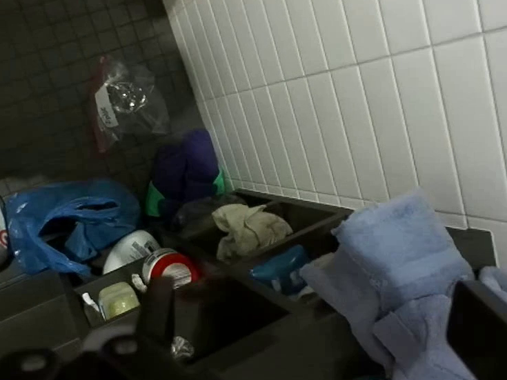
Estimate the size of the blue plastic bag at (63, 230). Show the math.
Real size ≈ 31.6 cm
Endpoints: (9, 235), (136, 224)
Size in pixels = √((136 − 9)² + (235 − 224)²) = 127 px
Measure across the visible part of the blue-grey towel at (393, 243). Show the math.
Real size ≈ 12.5 cm
Endpoints: (370, 208), (426, 295)
Size in pixels = √((426 − 370)² + (295 − 208)²) = 103 px
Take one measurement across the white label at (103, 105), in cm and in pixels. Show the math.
Real size ≈ 9.6 cm
Endpoints: (98, 89), (110, 127)
Size in pixels = √((110 − 98)² + (127 − 89)²) = 40 px
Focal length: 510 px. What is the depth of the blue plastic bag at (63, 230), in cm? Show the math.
Distance = focal length × real size ÷ size in pixels = 510 × 31.6 ÷ 127 = 126.9 cm
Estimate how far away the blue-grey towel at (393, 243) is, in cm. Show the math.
Distance = focal length × real size ÷ size in pixels = 510 × 12.5 ÷ 103 = 61.9 cm
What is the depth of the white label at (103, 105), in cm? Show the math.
Distance = focal length × real size ÷ size in pixels = 510 × 9.6 ÷ 40 = 122.4 cm
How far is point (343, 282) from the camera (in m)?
0.611
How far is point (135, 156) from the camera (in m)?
1.408
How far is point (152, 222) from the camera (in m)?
1.421
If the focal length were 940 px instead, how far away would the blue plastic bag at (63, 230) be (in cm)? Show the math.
Distance = focal length × real size ÷ size in pixels = 940 × 31.6 ÷ 127 = 233.9 cm
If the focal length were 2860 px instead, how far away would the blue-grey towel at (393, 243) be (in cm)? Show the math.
Distance = focal length × real size ÷ size in pixels = 2860 × 12.5 ÷ 103 = 347.1 cm
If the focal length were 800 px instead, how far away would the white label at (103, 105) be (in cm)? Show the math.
Distance = focal length × real size ÷ size in pixels = 800 × 9.6 ÷ 40 = 192.0 cm
